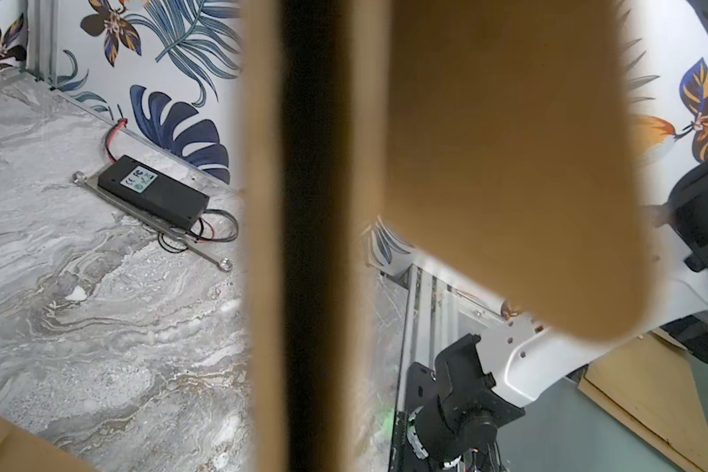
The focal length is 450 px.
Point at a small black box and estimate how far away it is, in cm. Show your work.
Position in the image: (141, 185)
Endpoints: (106, 168), (199, 215)
Span in pixels = √((199 − 106)² + (215 − 168)²) = 104 px
True span ≈ 14.1 cm
Depth = focal length × true span ÷ span in pixels = 450 × 14.1 ÷ 104 = 61.0 cm
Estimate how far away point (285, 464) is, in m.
0.063
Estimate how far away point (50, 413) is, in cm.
41.0
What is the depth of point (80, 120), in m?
0.707
